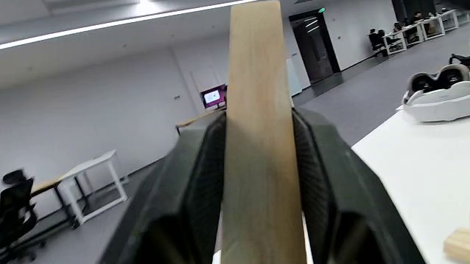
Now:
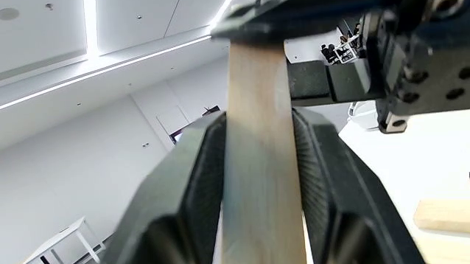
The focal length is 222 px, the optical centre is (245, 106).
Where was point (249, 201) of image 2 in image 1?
moved
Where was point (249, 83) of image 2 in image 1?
moved
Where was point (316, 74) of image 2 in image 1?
moved
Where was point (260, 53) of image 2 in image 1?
moved
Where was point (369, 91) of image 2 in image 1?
moved
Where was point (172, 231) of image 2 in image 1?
on the gripper
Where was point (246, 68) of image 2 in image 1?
moved
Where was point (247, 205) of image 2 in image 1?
moved
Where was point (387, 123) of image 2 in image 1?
moved
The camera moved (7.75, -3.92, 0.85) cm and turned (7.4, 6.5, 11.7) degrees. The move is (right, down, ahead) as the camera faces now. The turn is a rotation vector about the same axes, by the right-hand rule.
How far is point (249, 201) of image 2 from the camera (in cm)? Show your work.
Match in image 1: it moved, so can't triangulate
Depth ≈ 7.9 cm
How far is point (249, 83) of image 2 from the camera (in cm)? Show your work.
Match in image 1: it moved, so can't triangulate
Depth ≈ 9.8 cm
